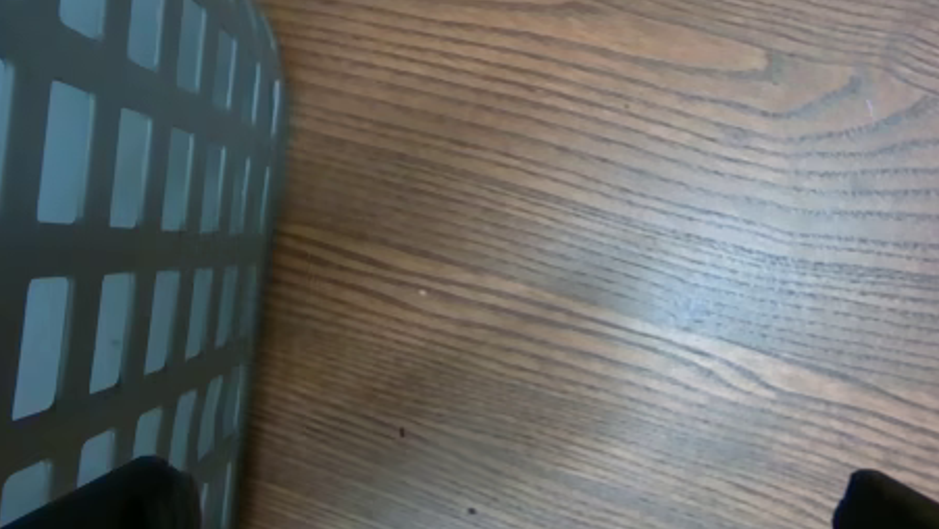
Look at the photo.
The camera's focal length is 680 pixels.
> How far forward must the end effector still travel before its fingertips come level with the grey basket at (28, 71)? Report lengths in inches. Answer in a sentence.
The approach depth from the fingertips to the grey basket at (28, 71) is about 2.0 in.
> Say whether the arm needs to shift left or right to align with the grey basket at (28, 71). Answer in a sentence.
Relative to the end effector, the grey basket at (28, 71) falls on the left.
